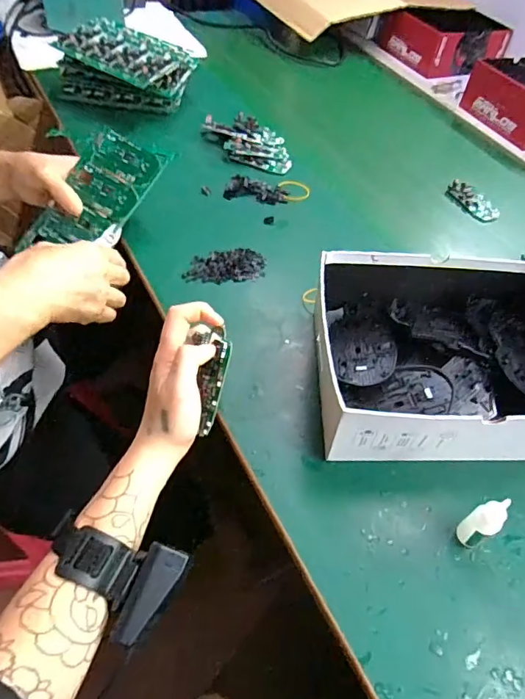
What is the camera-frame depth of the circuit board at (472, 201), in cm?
73.2
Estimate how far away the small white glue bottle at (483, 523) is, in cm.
36.7
